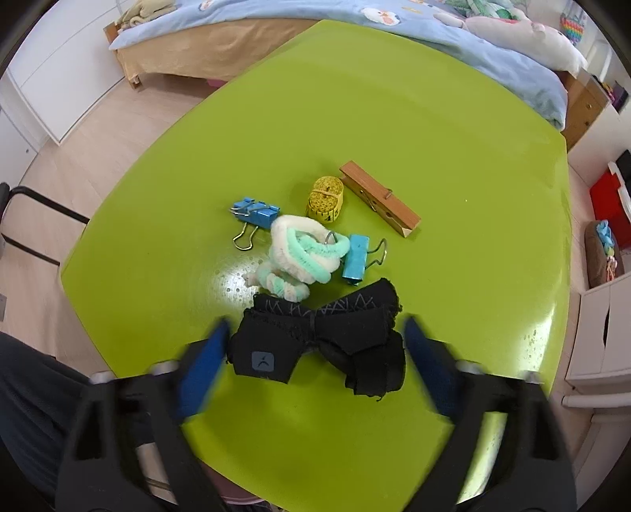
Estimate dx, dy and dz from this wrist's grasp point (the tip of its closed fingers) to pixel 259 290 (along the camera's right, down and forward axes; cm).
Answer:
(-3.3, -1.7, 0.5)

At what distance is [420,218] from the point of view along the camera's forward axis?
139 millimetres

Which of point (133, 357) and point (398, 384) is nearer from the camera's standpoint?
point (398, 384)

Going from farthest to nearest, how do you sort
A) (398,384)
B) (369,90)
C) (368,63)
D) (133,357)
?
(368,63) > (369,90) > (133,357) > (398,384)

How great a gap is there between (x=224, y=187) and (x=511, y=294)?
0.729ft

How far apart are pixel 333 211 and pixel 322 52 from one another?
26.1cm

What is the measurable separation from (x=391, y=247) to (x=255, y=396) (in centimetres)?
11.8

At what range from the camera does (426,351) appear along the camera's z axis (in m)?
0.083

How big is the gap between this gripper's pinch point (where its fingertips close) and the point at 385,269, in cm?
5.0

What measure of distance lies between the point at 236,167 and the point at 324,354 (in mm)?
140

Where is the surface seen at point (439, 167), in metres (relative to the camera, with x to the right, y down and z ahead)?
(0.100, -0.070, 0.167)

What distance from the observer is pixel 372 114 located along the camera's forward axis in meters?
0.186

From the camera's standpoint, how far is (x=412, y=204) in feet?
0.507

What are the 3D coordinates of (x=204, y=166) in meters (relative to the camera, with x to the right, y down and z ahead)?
(-0.086, -0.069, 0.166)

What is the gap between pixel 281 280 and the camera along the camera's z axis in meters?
0.111

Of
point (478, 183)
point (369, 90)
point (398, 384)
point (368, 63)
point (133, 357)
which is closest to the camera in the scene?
point (398, 384)

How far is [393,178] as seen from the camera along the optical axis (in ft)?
0.529

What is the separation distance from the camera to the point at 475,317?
129mm

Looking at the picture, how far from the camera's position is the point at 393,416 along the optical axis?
0.359 ft

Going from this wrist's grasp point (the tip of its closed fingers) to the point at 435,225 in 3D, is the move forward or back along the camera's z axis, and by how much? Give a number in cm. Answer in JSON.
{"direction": "forward", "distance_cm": 2.0}

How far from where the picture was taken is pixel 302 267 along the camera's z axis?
0.347 ft

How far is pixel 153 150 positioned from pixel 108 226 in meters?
0.083

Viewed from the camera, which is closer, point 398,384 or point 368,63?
point 398,384

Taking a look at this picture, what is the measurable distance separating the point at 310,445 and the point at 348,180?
0.535 feet

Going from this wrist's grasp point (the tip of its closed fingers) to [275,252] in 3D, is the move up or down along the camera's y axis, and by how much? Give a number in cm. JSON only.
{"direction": "up", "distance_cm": 3.8}

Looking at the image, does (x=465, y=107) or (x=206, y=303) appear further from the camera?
(x=465, y=107)

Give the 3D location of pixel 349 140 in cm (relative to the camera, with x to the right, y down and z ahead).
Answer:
(2.6, -8.9, 17.3)
